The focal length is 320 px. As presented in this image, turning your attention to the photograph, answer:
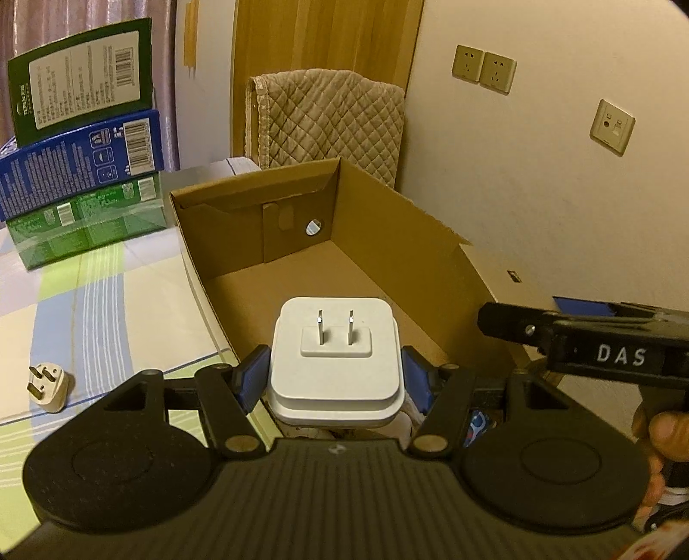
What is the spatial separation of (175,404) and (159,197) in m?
0.405

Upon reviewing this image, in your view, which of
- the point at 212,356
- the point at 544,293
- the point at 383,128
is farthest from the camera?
the point at 383,128

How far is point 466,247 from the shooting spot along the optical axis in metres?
0.194

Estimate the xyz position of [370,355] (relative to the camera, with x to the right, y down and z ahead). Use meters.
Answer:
(0.013, 0.034, 0.130)

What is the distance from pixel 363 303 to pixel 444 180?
2.528 feet

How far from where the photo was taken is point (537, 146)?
57.0 centimetres

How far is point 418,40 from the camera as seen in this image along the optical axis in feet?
2.281

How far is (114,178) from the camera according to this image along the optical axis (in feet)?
1.125

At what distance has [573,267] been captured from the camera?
23.04 inches

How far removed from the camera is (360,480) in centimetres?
5.0

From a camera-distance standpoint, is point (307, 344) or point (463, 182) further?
point (463, 182)

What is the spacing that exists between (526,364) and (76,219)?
1.710 feet

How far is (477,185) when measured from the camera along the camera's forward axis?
739 millimetres

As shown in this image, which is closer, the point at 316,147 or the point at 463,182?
the point at 316,147

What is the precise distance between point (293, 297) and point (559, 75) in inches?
26.89

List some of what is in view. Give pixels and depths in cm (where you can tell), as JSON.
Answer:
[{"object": "open cardboard box", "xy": [401, 259], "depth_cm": 35.4}, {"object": "checked tabletop", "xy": [108, 302], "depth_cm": 32.4}, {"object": "white power adapter", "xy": [336, 366], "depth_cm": 12.7}, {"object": "small three-prong plug", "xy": [48, 386]}, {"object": "quilted beige cover", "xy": [327, 125], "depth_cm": 66.6}]

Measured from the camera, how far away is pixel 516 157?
2.056 feet

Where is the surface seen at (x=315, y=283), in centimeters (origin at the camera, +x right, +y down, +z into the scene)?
(-2.8, 1.2, 39.8)
